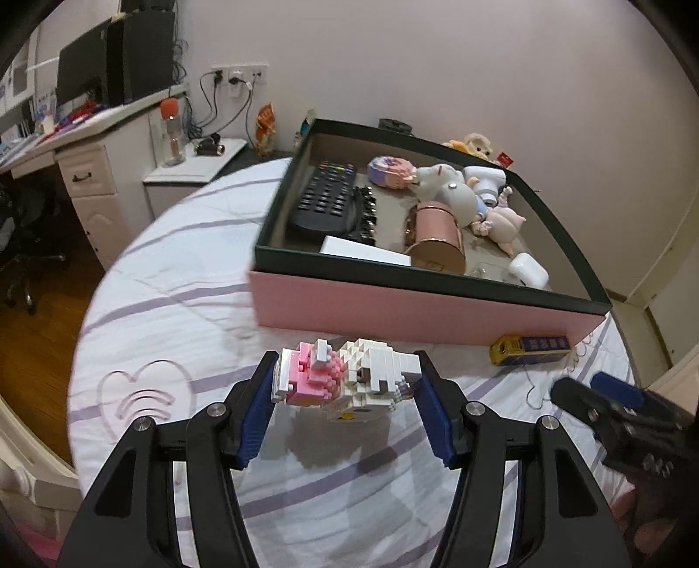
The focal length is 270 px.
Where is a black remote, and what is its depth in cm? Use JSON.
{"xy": [323, 209], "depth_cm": 20.0}
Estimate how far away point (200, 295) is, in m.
0.15
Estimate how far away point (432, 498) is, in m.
0.10
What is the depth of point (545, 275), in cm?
20.3
